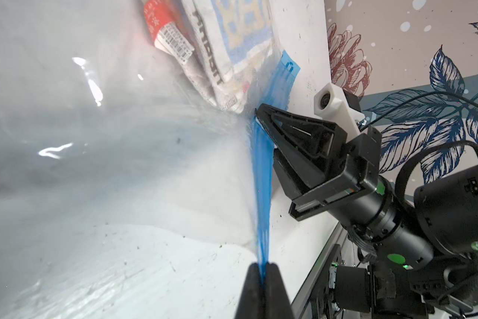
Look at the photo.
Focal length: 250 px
Depth of the red-and-white tag from the viewer (centimetres)? Roughly is fine. Answer in JSON.
=> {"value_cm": 15}
